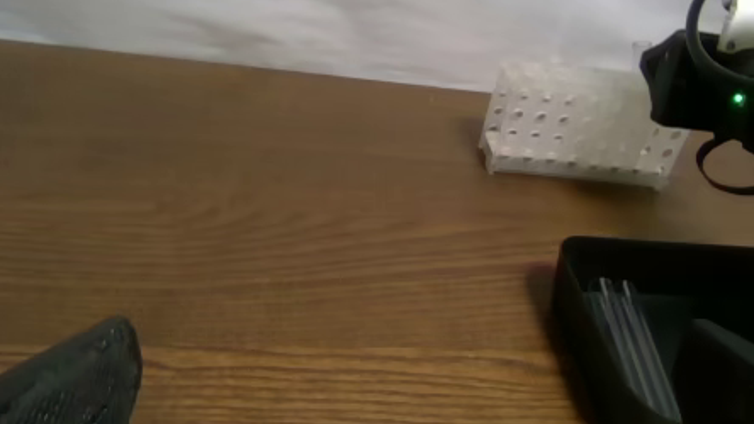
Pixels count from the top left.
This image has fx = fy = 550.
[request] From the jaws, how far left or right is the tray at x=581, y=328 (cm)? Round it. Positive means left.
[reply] -9
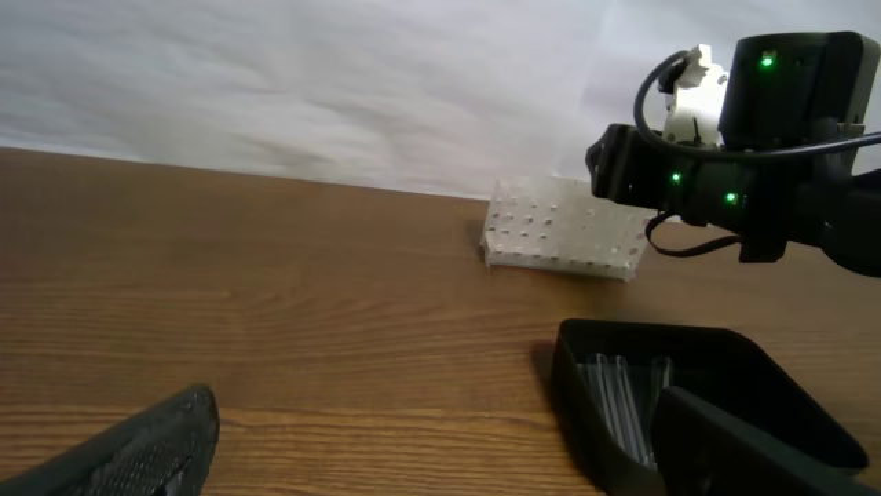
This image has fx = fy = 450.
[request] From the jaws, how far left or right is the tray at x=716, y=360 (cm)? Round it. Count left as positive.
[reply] -24
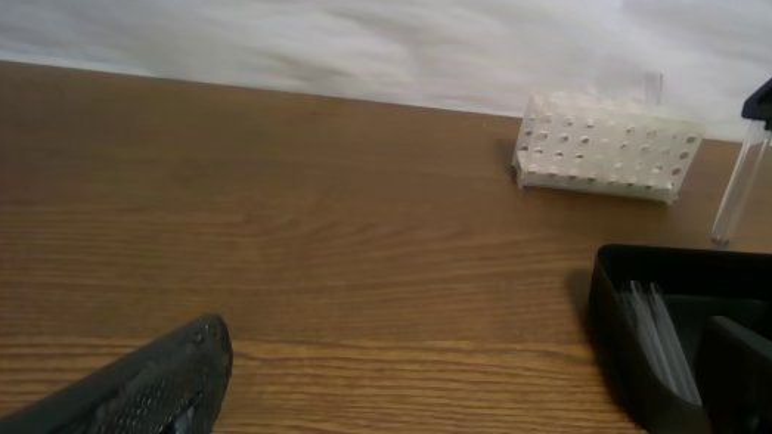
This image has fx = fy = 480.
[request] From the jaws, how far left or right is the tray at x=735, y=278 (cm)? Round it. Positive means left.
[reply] -21
